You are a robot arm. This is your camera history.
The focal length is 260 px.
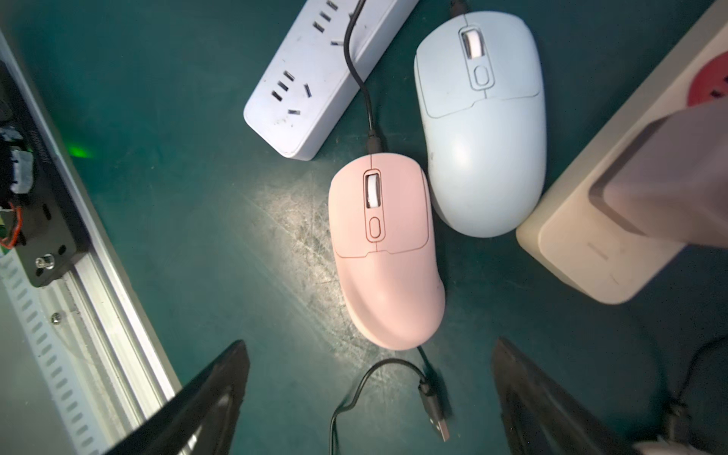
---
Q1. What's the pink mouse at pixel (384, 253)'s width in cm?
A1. 5

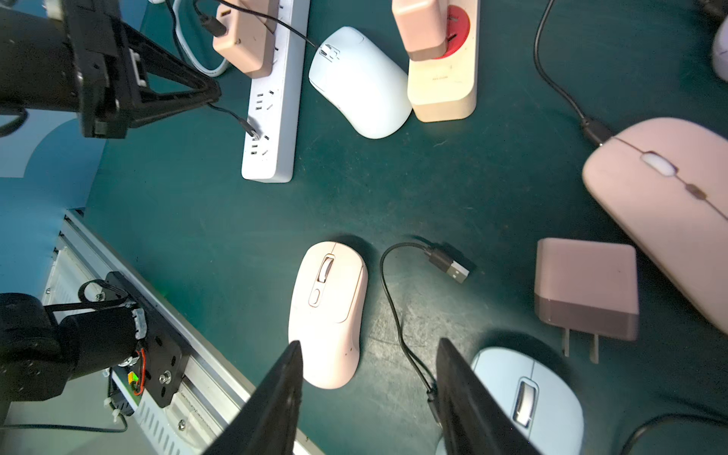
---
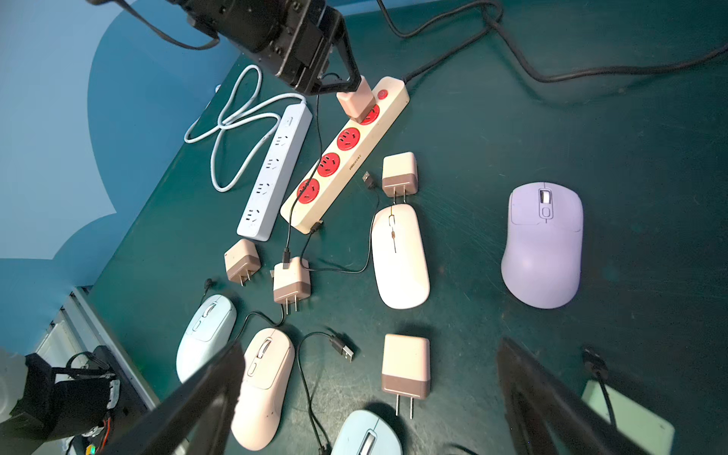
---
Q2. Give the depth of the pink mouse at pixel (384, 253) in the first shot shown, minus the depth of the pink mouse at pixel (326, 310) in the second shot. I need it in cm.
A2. -6

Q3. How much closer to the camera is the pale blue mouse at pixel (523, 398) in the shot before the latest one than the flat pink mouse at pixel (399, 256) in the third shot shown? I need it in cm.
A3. 14

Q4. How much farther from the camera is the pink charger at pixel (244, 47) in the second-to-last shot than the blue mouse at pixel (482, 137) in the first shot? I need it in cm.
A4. 11

